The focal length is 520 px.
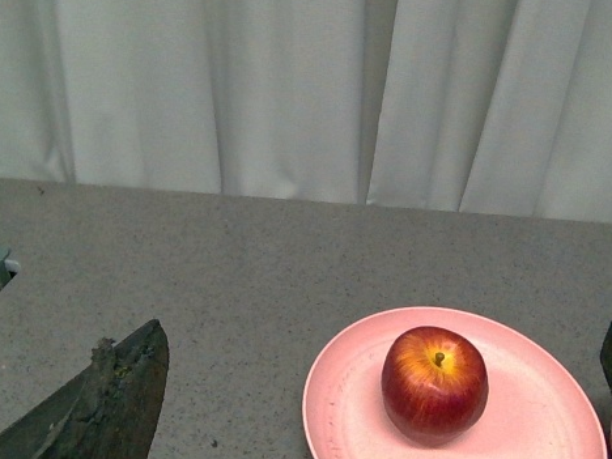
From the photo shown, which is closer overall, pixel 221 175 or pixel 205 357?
pixel 205 357

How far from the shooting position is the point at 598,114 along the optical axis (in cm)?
62.2

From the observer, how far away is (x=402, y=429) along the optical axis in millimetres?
375

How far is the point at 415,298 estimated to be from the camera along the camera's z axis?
1.801ft

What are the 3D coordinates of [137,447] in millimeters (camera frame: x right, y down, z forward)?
(-28, 37, 87)

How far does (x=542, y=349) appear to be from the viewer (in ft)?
1.447

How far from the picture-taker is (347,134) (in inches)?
26.40

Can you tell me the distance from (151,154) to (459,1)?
434mm

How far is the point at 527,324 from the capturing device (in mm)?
517

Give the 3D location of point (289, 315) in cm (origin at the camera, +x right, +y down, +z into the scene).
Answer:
(-1.6, 8.6, 52.2)

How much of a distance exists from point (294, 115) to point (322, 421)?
1.319 feet

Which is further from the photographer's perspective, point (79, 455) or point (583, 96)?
point (583, 96)

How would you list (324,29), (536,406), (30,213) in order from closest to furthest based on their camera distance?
(536,406) → (324,29) → (30,213)

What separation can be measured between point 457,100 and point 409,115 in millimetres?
61

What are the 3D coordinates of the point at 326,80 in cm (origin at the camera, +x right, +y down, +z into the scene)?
(2.5, -18.1, 63.6)

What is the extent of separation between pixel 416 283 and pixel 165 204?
1.148 feet

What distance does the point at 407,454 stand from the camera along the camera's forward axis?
38.1cm

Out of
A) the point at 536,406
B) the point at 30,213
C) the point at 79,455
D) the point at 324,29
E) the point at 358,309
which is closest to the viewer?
the point at 79,455

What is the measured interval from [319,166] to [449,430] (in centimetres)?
42.0

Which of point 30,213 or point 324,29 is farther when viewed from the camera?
point 30,213

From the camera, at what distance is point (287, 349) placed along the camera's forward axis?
481mm

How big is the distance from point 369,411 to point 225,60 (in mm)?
448

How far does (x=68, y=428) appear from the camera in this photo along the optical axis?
0.231ft
